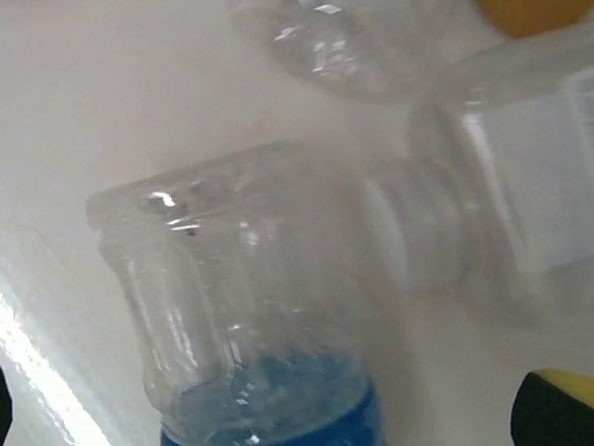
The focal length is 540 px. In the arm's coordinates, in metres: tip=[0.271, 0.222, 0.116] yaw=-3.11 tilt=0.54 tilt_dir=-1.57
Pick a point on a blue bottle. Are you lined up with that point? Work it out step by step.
Blue bottle: pixel (263, 420)
Where the gripper would land: (253, 316)
Offset right in the image ≈ 0.002 m
Offset up in the image ≈ -0.020 m
Image right, in the arm's axes = (cos(yaw), sin(yaw)) = (cos(-3.11), sin(-3.11)) = (-1.000, -0.032)
Image up, in the arm's axes = (-sin(yaw), cos(yaw)) = (0.032, -1.000)
Move = offset right × image right + offset up × image up = 0.002 × (-1.000, -0.032) + (-0.020) × (0.032, -1.000) = (-0.003, 0.020) m
New position = tip + move = (0.271, 0.222) + (-0.003, 0.020) = (0.268, 0.242) m
Length of the move = √((-0.003)² + 0.020²) = 0.02022 m
Lined up (within 0.02 m)? 0.02022 ≥ 0.02, so no
